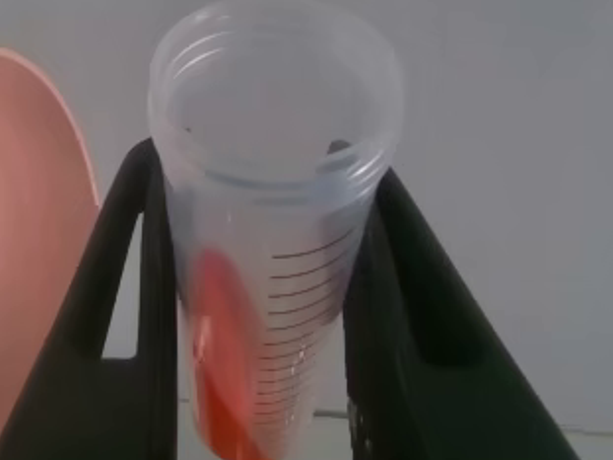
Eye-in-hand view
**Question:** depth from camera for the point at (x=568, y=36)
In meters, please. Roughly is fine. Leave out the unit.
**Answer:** 0.28

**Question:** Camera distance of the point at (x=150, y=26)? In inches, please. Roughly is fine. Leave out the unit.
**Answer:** 11

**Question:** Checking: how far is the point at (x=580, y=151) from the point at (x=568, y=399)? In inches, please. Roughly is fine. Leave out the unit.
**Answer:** 6

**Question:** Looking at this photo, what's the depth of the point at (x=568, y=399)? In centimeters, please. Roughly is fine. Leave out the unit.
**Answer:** 38

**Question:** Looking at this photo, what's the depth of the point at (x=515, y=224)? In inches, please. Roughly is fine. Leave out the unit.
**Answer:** 13

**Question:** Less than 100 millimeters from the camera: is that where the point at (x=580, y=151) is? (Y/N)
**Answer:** N.

